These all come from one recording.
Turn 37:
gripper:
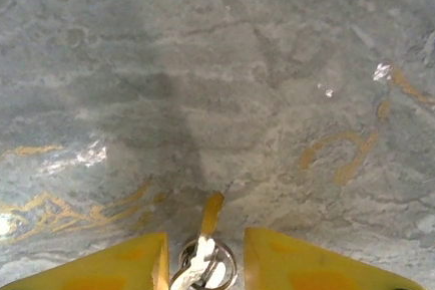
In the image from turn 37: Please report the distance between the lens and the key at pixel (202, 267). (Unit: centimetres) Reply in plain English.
By my estimate, the key at pixel (202, 267) is 9.9 centimeters from the camera.

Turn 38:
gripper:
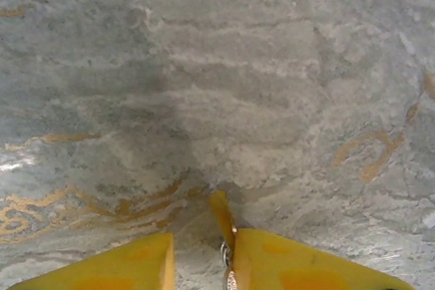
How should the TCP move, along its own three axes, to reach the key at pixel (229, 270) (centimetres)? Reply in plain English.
In the tool frame, the key at pixel (229, 270) is offset from the fingertips by 0.6 centimeters right, 1.2 centimeters down and 0.4 centimeters forward.

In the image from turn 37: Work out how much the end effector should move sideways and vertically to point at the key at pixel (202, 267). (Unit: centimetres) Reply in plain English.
You point straight at the key at pixel (202, 267) after moving 0.1 centimeters left and 0.9 centimeters down.

